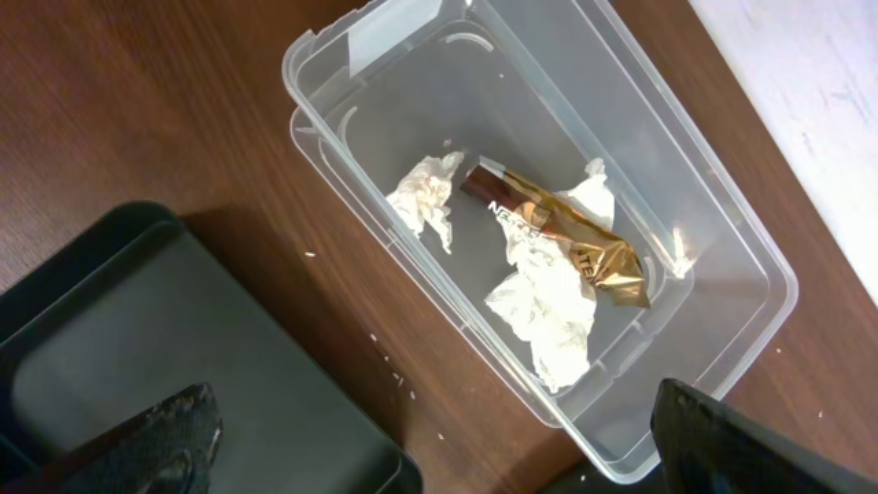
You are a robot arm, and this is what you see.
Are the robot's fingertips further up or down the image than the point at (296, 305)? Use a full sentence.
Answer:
The robot's fingertips are further down in the image.
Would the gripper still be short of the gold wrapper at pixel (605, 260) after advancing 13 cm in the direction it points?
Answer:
yes
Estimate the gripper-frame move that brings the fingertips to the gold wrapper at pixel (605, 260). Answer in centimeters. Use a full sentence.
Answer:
It's 12.3 cm to the right, 8.1 cm down and 22.3 cm forward.
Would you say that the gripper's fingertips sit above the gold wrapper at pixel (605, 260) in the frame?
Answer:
No.
